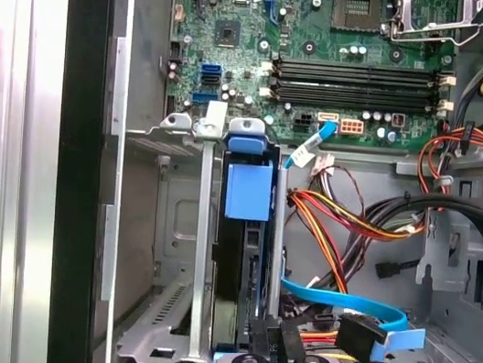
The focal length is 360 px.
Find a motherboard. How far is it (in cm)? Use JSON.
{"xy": [294, 47], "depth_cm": 31.0}
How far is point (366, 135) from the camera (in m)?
0.311
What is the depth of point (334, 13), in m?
0.308
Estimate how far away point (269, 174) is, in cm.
17.4
